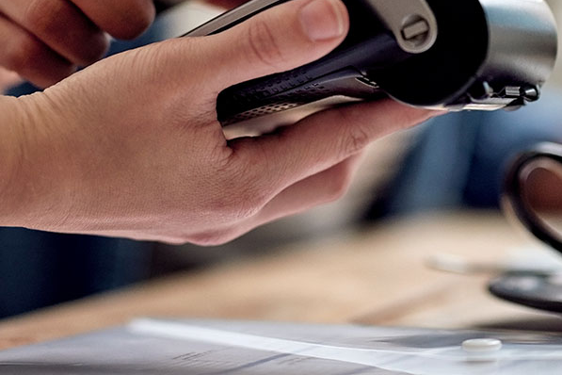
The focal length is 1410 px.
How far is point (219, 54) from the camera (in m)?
0.434
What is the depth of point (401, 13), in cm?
43.0
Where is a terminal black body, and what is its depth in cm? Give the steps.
Pixel: (406, 40)
Endpoints: (189, 34), (553, 25)
Size in the image = √((553 - 189)² + (34 - 25)²) = 364 px
True size ≈ 11.3 cm
Depth = focal length · true size / size in the image = 1410 · 11.3 / 364 = 43.8 cm
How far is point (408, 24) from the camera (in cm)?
43.0
